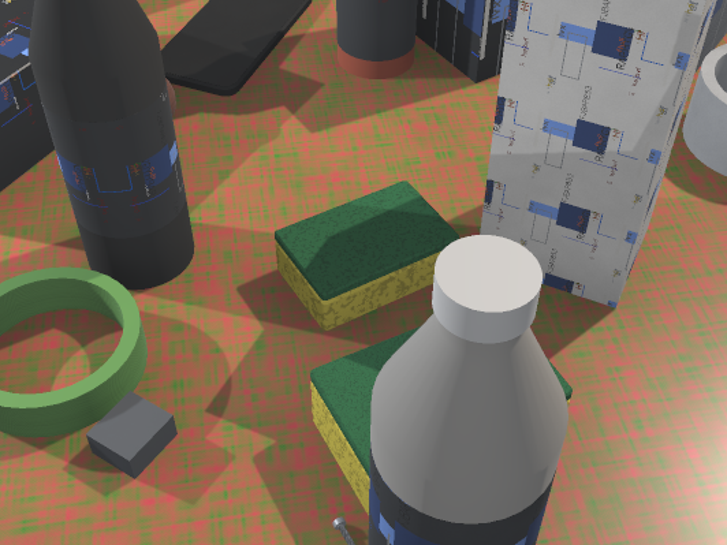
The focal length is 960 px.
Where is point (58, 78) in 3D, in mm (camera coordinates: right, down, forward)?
(-138, -88, 440)

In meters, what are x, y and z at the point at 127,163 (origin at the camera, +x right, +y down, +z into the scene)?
(-0.115, -0.054, 0.475)

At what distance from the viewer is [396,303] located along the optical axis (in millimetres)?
531

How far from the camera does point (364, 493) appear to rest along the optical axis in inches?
16.97

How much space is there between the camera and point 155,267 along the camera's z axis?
1.736ft

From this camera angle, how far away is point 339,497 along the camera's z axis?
446 mm

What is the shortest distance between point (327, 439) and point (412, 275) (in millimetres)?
110

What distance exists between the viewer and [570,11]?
16.65 inches

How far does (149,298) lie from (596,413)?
0.814 feet

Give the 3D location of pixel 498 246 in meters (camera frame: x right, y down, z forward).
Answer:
(0.038, -0.007, 0.273)

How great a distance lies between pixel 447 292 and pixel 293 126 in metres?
0.402

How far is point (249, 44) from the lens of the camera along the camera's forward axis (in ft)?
2.279

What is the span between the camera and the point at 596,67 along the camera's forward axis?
0.435 meters

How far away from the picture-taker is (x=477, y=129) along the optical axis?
64.1cm

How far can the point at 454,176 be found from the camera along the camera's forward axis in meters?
0.607

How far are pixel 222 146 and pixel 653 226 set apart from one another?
0.909ft

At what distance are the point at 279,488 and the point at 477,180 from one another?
0.814 ft
